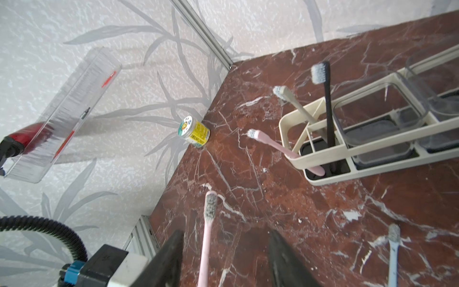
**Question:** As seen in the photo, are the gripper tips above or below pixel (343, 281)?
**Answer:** above

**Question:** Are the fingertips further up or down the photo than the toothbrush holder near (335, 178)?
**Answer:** down

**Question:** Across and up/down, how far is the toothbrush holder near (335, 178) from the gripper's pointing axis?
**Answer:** right by 18.4 cm, then down by 8.0 cm

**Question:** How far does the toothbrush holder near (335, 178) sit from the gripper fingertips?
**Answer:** 25.4 cm

